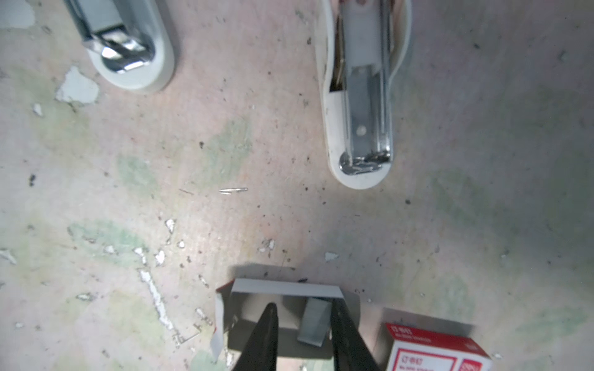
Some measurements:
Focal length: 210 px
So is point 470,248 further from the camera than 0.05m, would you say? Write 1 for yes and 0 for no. 1
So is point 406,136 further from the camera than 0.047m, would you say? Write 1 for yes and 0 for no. 1
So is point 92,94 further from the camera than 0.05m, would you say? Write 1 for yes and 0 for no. 1
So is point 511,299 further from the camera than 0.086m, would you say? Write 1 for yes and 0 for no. 1
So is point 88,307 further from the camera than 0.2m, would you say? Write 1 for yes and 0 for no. 0
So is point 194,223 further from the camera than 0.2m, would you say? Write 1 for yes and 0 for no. 0
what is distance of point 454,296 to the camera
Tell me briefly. Point 454,296 has a depth from the camera of 0.111m.
